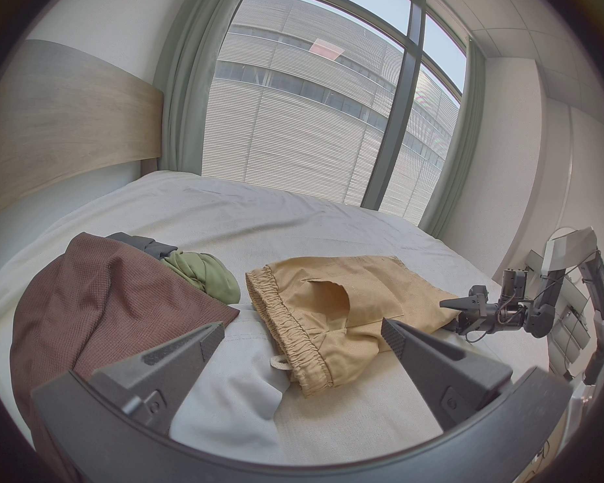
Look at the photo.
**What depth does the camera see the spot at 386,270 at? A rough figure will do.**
35 centimetres

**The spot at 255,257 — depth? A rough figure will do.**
33 centimetres

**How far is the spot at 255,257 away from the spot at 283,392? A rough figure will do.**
25 centimetres

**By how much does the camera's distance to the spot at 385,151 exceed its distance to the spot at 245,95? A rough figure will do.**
39 centimetres

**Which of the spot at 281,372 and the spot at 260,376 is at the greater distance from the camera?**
The spot at 281,372

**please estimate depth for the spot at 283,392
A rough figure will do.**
13 centimetres

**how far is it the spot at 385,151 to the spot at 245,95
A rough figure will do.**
114 centimetres

